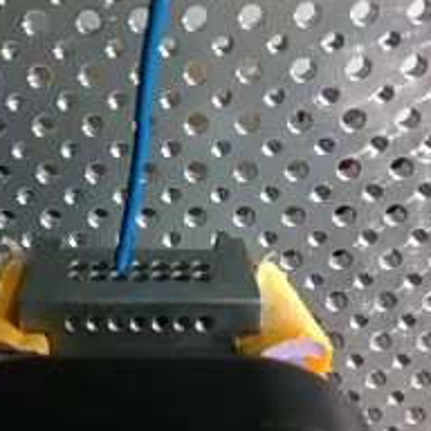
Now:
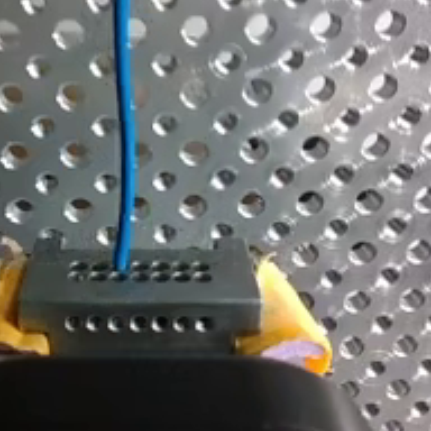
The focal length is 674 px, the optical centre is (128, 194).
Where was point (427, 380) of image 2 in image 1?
out of view
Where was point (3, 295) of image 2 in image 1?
on the gripper
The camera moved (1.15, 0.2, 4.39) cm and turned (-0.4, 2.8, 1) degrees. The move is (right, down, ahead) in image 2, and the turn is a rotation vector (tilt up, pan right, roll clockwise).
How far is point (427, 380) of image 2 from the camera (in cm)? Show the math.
In image 1: out of view, so can't triangulate
Depth by eye ≈ 26.3 cm
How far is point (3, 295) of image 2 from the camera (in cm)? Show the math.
In image 1: it moves with the camera, so can't triangulate
Depth by eye ≈ 13.6 cm
